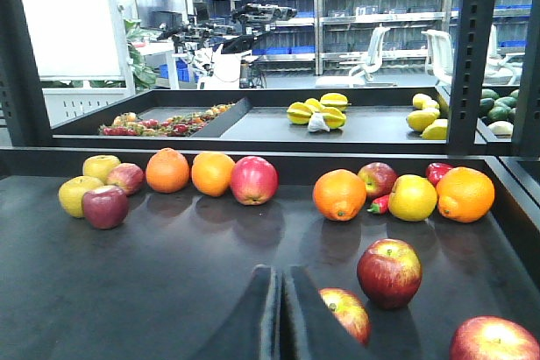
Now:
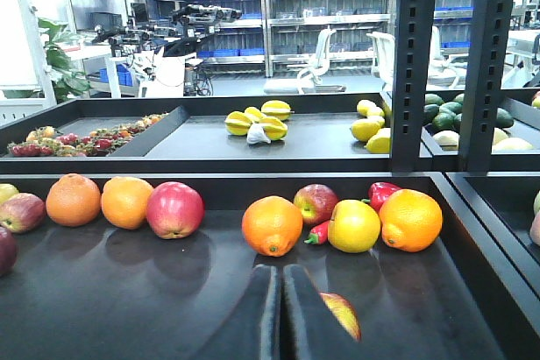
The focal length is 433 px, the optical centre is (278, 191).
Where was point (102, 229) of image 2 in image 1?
[190, 196]
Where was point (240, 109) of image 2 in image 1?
[301, 101]
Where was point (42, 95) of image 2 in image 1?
[123, 85]
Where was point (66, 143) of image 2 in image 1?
[148, 127]
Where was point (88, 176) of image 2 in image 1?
[178, 151]
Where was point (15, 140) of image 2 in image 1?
[105, 123]
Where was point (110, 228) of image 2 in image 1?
[197, 195]
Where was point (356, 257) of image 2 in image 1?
[413, 224]
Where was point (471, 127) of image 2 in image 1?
[525, 115]
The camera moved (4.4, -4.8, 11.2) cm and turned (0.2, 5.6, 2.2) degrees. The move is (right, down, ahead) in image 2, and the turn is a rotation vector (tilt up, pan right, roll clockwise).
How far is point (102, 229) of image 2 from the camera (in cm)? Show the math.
In image 1: (190, 196)
Lens distortion: small
Without the rotation = (190, 196) rotated by (-0.2, -5.6, -2.2) degrees = (145, 202)
Parallax in x = 145 − 102 = 43 px
Pixels from centre = 145 − 278 = -133 px
Depth = (focal length × move right − pixels from centre × move ahead) ÷ parallax = (433 × 4.4 − (-133) × 11.2) ÷ 43 = (1905.2 − (-1489.6)) ÷ 43 = 3394.8 ÷ 43 = 78.9 cm
